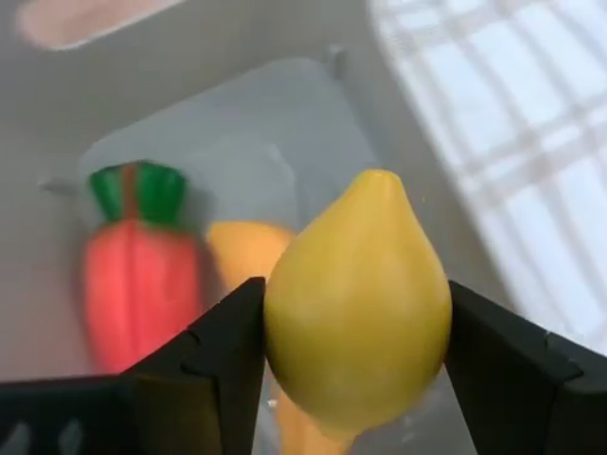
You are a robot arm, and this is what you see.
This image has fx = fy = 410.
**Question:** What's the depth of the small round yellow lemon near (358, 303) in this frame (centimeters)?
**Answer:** 8.0

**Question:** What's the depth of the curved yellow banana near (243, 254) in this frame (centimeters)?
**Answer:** 13.9

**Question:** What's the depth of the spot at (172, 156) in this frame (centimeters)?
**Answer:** 17.4

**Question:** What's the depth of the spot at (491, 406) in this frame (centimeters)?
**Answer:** 7.5

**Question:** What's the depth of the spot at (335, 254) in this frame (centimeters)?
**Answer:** 8.4

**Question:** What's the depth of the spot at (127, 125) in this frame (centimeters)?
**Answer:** 17.2

